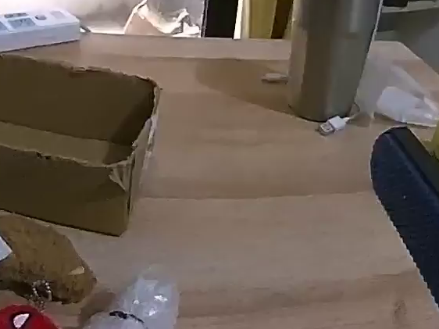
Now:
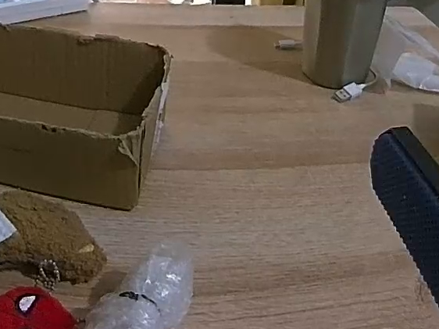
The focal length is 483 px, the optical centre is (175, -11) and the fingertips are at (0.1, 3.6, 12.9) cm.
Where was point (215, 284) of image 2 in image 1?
[198, 307]
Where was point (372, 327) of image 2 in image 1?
out of view
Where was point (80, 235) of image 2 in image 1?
[71, 258]
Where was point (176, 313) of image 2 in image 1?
out of view
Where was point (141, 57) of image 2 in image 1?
[132, 89]
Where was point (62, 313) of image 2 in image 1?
out of view
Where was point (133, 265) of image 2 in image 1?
[122, 286]
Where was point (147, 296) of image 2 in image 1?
[135, 315]
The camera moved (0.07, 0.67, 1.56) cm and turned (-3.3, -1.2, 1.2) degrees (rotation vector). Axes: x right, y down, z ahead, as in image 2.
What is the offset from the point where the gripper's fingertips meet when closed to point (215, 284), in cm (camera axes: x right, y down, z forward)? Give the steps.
Match in image 1: (198, 307)
Lens distortion: too large to triangulate
Depth by eye ≈ 24.2 cm
Right of the camera ≈ 2.3 cm
Down from the camera ≈ 17.2 cm
From the fingertips = (right, down, depth) - fingertips = (2.3, 17.2, 24.2) - (0.1, 3.6, 12.9) = (2.2, 13.6, 11.3) cm
Between the fingers? no
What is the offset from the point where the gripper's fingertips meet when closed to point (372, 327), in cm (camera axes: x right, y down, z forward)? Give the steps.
Match in image 1: out of view, so can't triangulate
Depth by eye ≈ 20.2 cm
Right of the camera ≈ 10.9 cm
Down from the camera ≈ 18.7 cm
From the fingertips = (right, down, depth) - fingertips = (10.9, 18.7, 20.2) - (0.1, 3.6, 12.9) = (10.8, 15.1, 7.3) cm
Between the fingers? no
